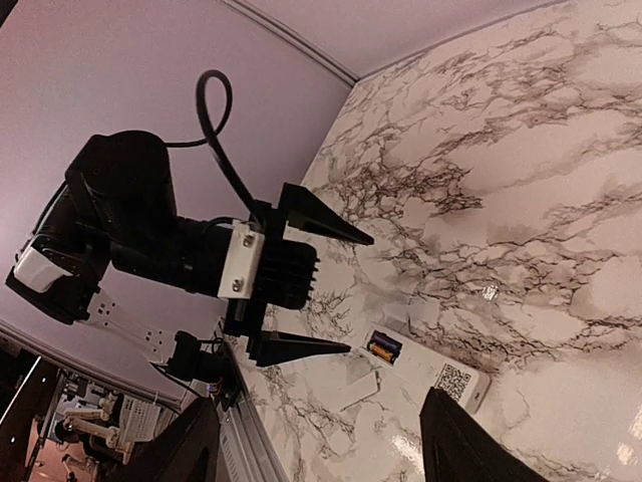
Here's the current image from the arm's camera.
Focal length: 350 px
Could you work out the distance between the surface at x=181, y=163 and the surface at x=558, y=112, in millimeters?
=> 746
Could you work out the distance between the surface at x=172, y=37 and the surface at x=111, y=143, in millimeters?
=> 713
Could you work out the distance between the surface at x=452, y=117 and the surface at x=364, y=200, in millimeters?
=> 182
